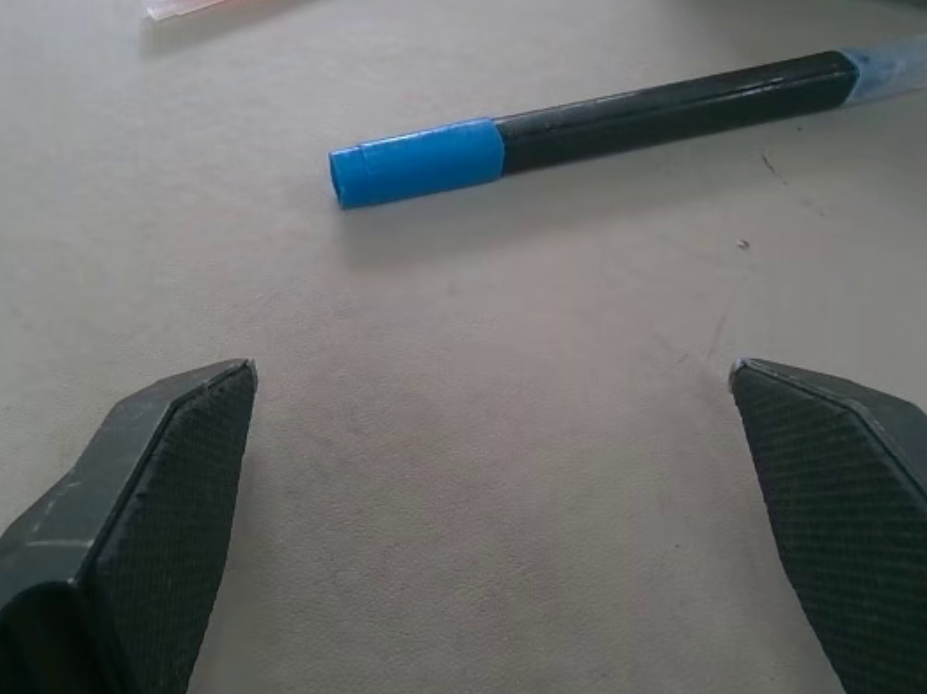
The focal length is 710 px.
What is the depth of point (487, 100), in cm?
14.8
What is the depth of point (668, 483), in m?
0.100
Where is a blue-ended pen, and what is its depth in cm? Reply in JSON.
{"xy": [467, 153], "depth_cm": 12.9}
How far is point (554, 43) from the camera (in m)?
0.159
